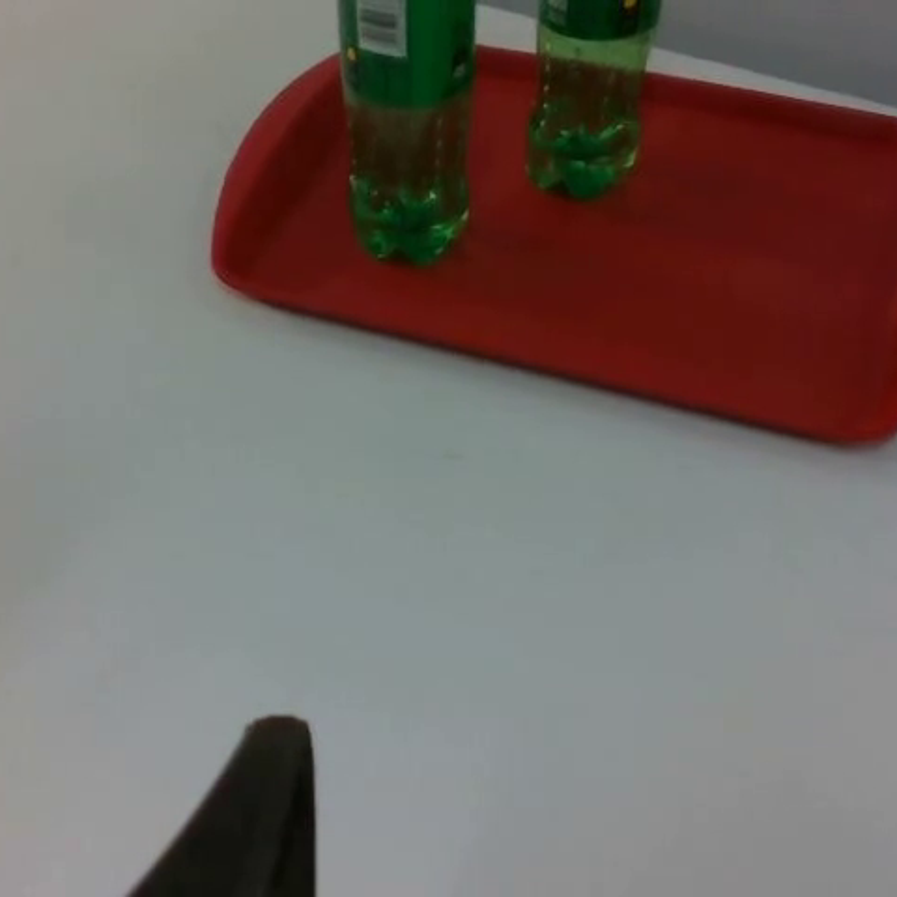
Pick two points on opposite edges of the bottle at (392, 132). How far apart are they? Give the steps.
Real size ≈ 5.8 cm
Endpoints: (350, 132), (468, 132)
Size in the image = 468 - 350 = 118 px
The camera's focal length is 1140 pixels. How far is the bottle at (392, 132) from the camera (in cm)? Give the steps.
Distance from the camera = focal length · real size / size in the image = 1140 · 5.8 / 118 = 56.0 cm
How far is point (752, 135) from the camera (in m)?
0.664
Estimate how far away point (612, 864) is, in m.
0.395
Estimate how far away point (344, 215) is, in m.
0.634
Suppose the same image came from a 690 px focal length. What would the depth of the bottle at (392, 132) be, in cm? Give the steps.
Distance from the camera = focal length · real size / size in the image = 690 · 5.8 / 118 = 33.9 cm
